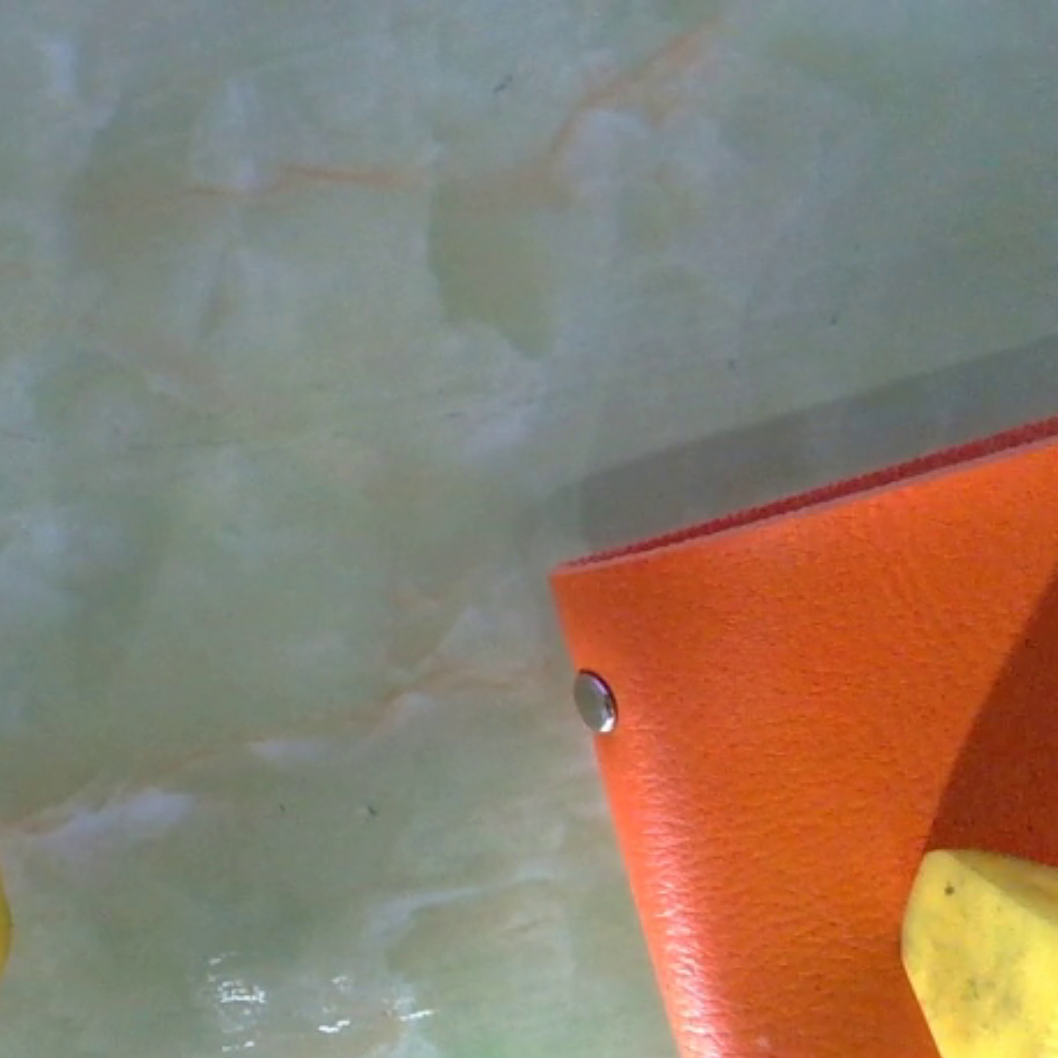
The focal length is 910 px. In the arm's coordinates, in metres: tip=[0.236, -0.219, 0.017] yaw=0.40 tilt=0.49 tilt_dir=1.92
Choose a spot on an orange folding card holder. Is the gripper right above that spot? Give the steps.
Orange folding card holder: pixel (878, 670)
Spot straight below the gripper: (453, 818)
Offset right in the image ≈ 0.041 m
Offset up in the image ≈ 0.020 m
Image right, in the arm's axes = (cos(yaw), sin(yaw)) = (cos(0.40), sin(0.40)) = (0.921, 0.389)
Image up, in the arm's axes = (-sin(yaw), cos(yaw)) = (-0.389, 0.921)
Move = offset right × image right + offset up × image up = 0.041 × (0.921, 0.389) + 0.020 × (-0.389, 0.921) = (0.030, 0.034) m
Goal = tip + move = (0.236, -0.219) + (0.030, 0.034) = (0.266, -0.185) m
Distance to move = √(0.030² + 0.034²) = 0.045 m
Lined up (within 0.02 m)? 0.045 ≥ 0.02, so no
